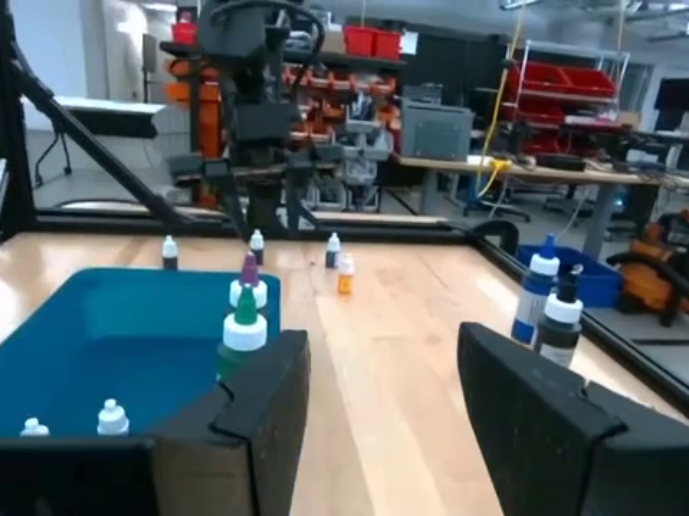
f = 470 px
Q1. Distance of pixel (99, 115) from the lens?
a) 1.0m
b) 0.5m
c) 3.3m
d) 1.8m
A1. c

Q2. Quick one: pixel (348, 134) or pixel (122, 46), which is farther out from the camera?
a) pixel (348, 134)
b) pixel (122, 46)
A2. b

Q3. Does pixel (495, 43) appear deeper in the image than pixel (59, 347)?
a) Yes
b) No
A3. a

